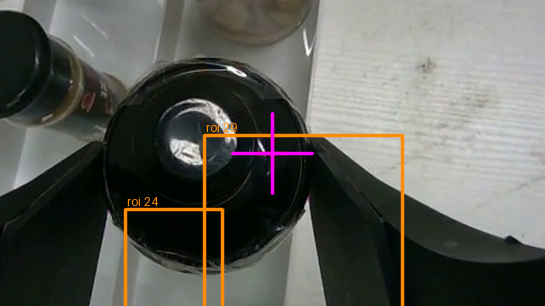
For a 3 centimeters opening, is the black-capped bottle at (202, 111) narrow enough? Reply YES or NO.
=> NO
